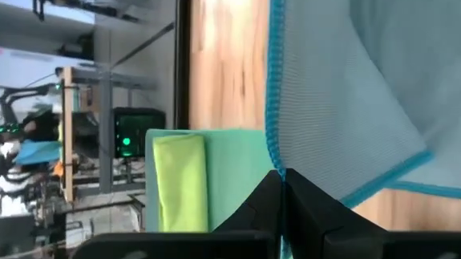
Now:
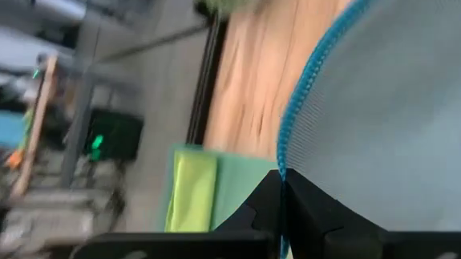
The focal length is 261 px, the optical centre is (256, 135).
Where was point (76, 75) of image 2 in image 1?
[94, 83]
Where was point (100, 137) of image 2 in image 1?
[127, 137]
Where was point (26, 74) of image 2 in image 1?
[50, 91]
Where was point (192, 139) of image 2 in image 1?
[176, 119]
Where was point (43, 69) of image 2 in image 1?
[62, 83]
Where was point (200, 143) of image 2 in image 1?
[187, 123]
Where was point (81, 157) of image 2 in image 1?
[114, 159]
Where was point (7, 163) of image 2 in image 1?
[55, 172]
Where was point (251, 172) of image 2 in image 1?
[241, 148]
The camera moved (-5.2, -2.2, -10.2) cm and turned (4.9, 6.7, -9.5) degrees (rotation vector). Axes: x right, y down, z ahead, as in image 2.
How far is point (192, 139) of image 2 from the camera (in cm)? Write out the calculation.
Match in image 1: (176, 119)
Lens distortion: small
With the camera's turn undone = (176, 119) rotated by (-4.9, -6.7, 9.5) degrees = (144, 125)
Shift in x = 144 − 192 = -48 px
Pixels from centre = 144 − 256 = -112 px
Depth = (focal length × move right − pixels from centre × move ahead) ÷ shift = (261 × (-5.2) − (-112) × (-10.2)) ÷ (-48) = (-1357.2 − 1142.4) ÷ (-48) = -2499.6 ÷ (-48) = 52.1 cm
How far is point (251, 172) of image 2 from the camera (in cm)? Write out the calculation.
Match in image 1: (241, 148)
Lens distortion: small
With the camera's turn undone = (241, 148) rotated by (-4.9, -6.7, 9.5) degrees = (206, 166)
Shift in x = 206 − 251 = -45 px
Pixels from centre = 206 − 256 = -50 px
Depth = (focal length × move right − pixels from centre × move ahead) ÷ shift = (261 × (-5.2) − (-50) × (-10.2)) ÷ (-45) = (-1357.2 − 510) ÷ (-45) = -1867.2 ÷ (-45) = 41.5 cm
